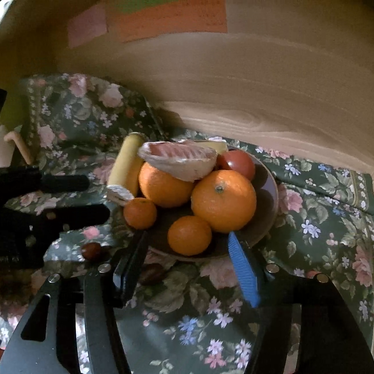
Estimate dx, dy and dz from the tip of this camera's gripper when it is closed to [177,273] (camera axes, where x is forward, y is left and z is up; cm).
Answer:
(2.4, 1.0, -4.2)

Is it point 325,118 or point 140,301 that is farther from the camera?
point 325,118

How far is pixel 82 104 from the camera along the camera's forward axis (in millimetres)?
249

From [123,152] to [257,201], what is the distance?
174 mm

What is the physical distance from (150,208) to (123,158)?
0.078 metres

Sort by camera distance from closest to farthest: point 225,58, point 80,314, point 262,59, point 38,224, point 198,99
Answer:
point 38,224 → point 80,314 → point 262,59 → point 225,58 → point 198,99

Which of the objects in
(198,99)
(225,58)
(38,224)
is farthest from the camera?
(198,99)

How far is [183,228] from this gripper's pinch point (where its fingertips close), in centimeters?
1.7

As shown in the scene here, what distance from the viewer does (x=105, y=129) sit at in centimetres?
28.3

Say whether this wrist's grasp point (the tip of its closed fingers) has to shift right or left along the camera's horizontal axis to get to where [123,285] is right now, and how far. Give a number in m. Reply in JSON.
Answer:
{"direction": "left", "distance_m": 0.030}

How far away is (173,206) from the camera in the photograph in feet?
0.618

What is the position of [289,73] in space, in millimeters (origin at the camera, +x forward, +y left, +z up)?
(191, -152, 171)

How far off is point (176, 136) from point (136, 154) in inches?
4.63

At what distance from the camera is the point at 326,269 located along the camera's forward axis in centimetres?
13.5

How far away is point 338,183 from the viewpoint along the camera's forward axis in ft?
0.684

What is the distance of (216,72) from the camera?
0.792 feet

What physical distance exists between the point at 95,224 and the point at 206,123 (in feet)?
0.858

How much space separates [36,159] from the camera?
292mm

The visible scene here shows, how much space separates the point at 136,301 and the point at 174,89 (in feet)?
1.061

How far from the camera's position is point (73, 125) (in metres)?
0.268

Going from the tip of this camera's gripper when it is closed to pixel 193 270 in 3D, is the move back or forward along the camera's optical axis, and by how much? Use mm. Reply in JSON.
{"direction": "forward", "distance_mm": 26}

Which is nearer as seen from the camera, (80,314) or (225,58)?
(80,314)

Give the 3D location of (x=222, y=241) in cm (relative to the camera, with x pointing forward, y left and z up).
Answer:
(16.2, -3.4, -5.2)

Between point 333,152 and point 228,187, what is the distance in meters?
0.243

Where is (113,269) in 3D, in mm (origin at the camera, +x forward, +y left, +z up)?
(75, 36, -40)

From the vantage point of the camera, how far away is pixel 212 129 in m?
0.312

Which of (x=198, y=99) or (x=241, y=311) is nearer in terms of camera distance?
(x=241, y=311)
